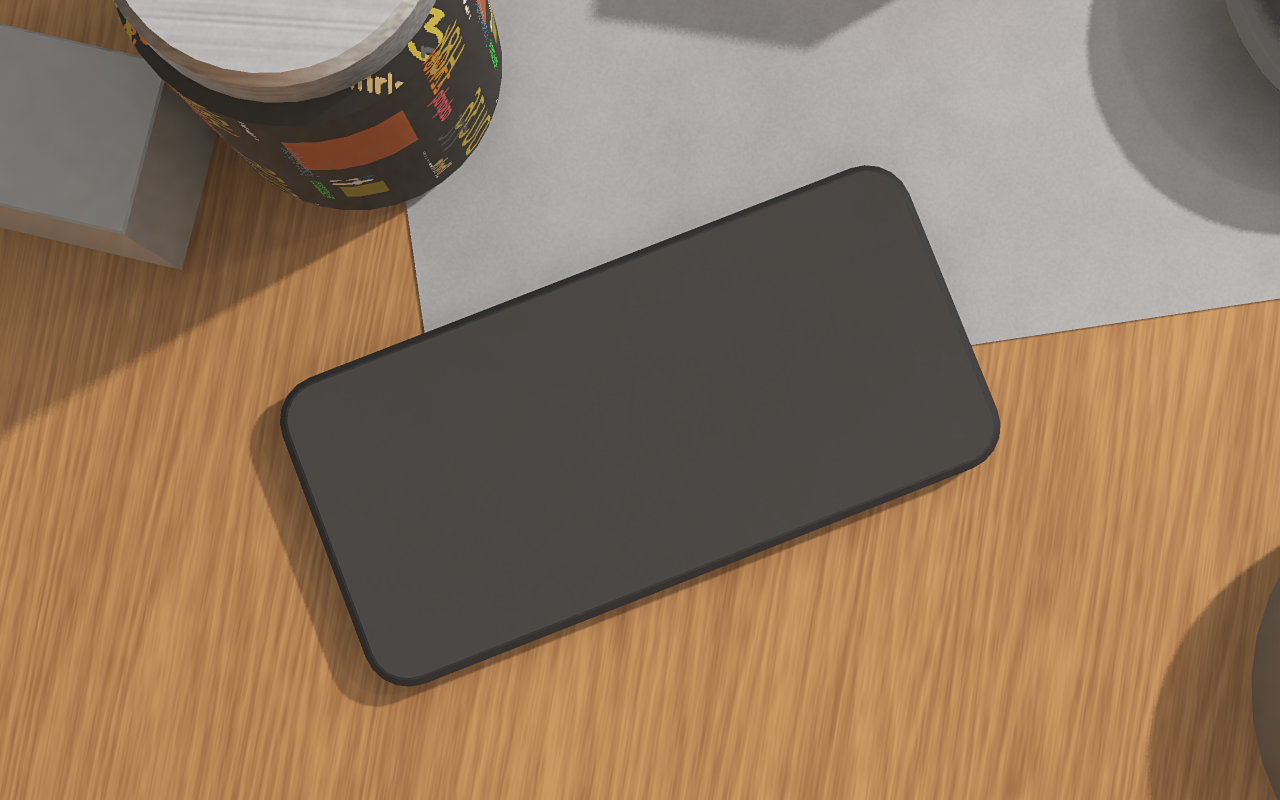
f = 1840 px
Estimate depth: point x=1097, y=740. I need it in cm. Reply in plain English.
41.7 cm from the camera.
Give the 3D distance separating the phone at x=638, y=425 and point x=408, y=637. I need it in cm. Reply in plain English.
approx 7.0 cm
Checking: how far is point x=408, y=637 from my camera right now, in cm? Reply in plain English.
Depth: 41.0 cm.
